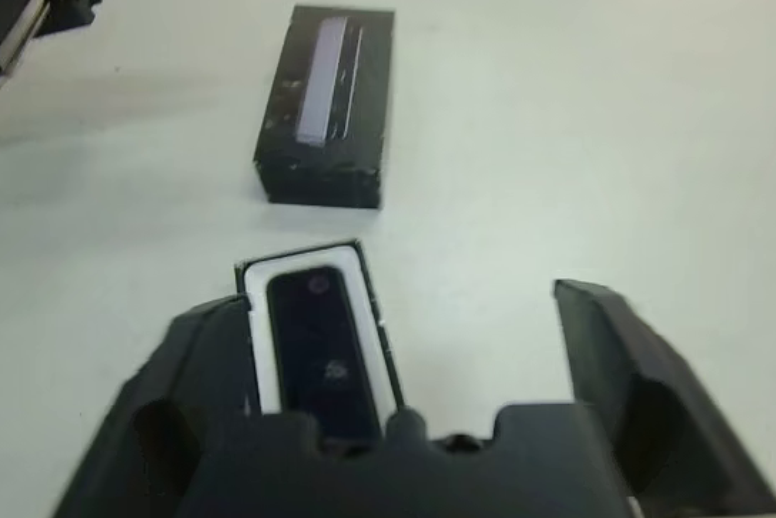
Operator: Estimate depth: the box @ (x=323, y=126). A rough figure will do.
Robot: I'd estimate 7 inches.
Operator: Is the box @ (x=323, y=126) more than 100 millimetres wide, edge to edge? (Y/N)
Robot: N
